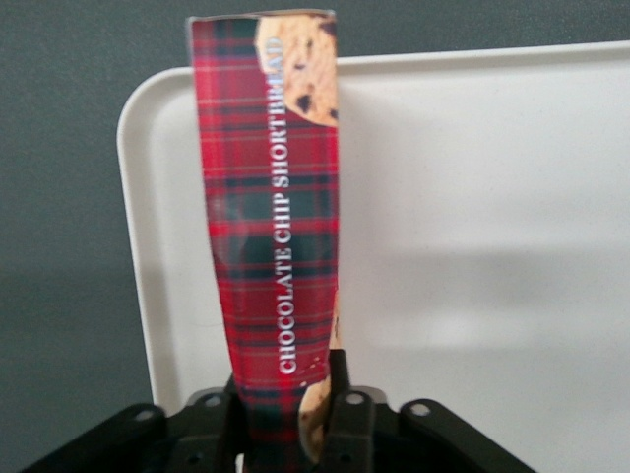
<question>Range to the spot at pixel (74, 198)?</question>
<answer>Approximately 200 millimetres</answer>
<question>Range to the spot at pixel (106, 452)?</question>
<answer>Approximately 94 millimetres</answer>
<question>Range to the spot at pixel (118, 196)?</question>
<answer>Approximately 200 millimetres</answer>
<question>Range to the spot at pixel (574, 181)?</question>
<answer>Approximately 194 millimetres</answer>
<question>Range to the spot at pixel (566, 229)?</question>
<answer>Approximately 198 millimetres</answer>
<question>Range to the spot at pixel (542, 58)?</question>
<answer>Approximately 183 millimetres</answer>
